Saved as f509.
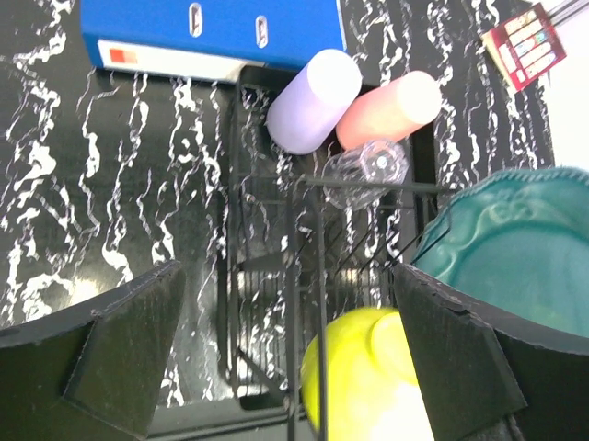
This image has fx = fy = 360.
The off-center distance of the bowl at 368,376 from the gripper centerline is 0.045 m to the right.
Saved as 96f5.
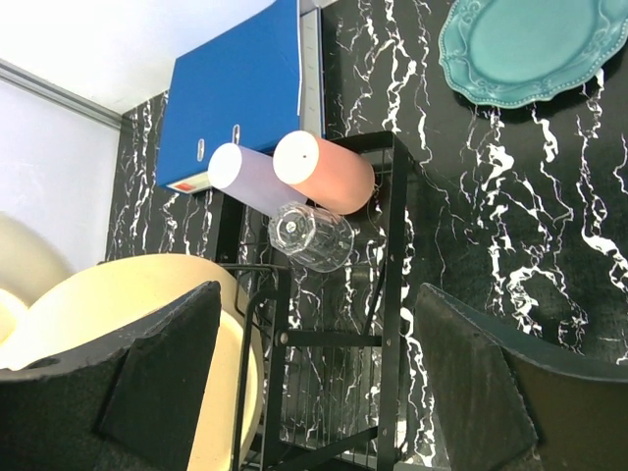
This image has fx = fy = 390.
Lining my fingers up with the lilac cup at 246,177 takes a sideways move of 0.086 m to the left.
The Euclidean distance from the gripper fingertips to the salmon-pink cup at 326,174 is 0.302 m.
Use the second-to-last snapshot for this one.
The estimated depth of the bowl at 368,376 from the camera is 0.213 m.
